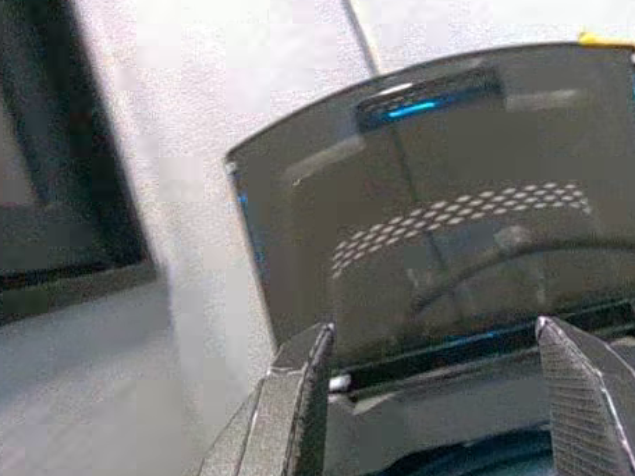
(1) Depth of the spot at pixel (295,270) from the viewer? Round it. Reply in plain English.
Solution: Roughly 58 cm.
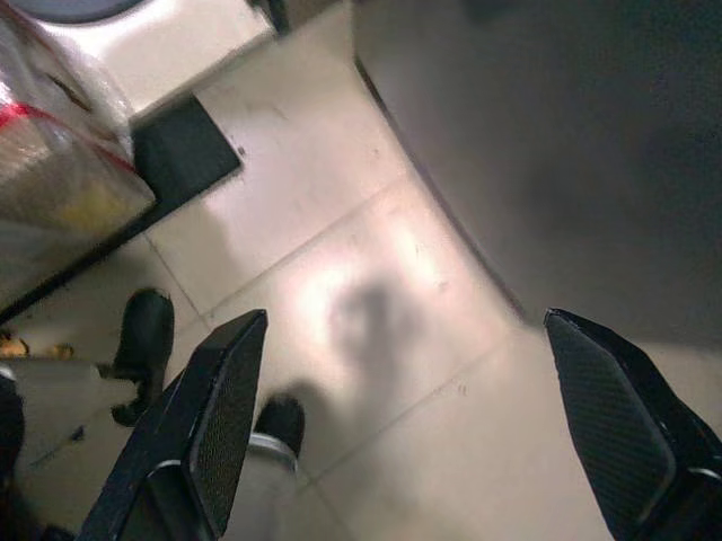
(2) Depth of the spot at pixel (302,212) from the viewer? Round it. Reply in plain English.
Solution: Roughly 67 cm.
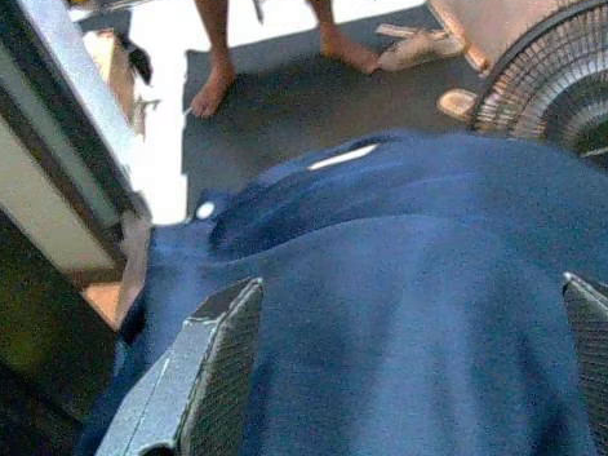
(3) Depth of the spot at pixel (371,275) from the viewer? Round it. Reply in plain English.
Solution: Roughly 15 cm.
